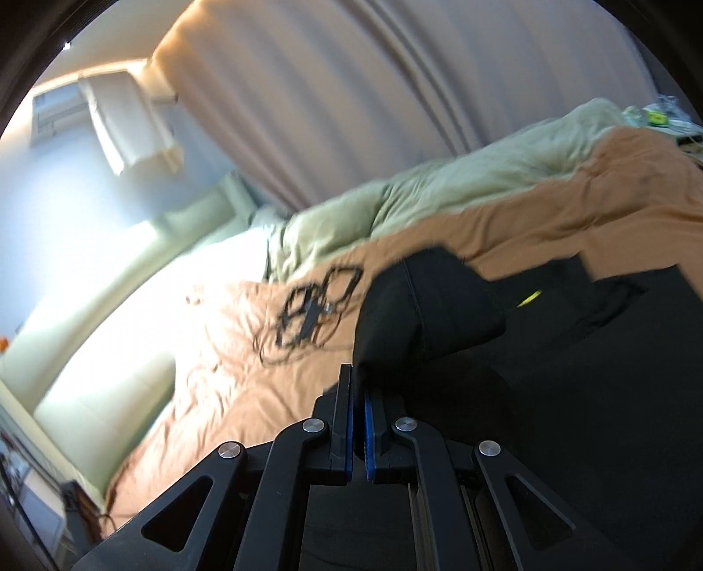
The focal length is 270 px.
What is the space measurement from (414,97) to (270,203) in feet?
3.283

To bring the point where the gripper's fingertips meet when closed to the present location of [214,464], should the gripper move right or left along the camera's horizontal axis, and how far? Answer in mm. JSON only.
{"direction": "left", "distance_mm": 41}

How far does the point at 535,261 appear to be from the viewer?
408 mm

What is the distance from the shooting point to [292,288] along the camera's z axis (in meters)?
0.871

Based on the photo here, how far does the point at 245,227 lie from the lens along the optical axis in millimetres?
1478

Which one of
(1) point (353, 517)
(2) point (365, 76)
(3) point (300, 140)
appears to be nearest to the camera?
(1) point (353, 517)

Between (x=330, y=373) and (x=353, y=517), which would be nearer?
(x=353, y=517)

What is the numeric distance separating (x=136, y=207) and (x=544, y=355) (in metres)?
1.641

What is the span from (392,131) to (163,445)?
5.063 ft

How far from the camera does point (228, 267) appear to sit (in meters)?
1.013

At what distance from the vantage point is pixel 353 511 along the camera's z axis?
231mm

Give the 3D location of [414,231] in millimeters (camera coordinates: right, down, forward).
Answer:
(152, -175, 660)

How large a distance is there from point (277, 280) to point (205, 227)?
640 millimetres

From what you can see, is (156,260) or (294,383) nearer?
(294,383)

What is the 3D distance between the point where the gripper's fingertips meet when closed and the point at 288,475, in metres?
0.074

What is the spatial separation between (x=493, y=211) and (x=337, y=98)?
40.09 inches

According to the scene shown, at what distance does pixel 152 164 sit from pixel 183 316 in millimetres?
986

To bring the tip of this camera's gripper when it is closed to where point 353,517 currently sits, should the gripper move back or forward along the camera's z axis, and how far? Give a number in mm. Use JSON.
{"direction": "forward", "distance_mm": 95}

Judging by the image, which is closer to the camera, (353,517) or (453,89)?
(353,517)

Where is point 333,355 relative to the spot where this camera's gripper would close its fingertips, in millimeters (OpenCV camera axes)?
(-43, 76, 433)

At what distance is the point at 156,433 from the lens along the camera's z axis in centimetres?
65.6

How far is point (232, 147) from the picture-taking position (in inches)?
51.68

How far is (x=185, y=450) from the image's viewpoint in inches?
20.90

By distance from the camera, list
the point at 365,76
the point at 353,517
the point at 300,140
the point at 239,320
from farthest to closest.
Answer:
the point at 300,140 → the point at 365,76 → the point at 239,320 → the point at 353,517

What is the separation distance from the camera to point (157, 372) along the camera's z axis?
2.549 ft

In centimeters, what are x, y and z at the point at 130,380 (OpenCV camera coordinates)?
(-77.8, 27.6, 68.2)

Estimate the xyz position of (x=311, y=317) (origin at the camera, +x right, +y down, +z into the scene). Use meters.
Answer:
(-0.108, 0.040, 0.694)
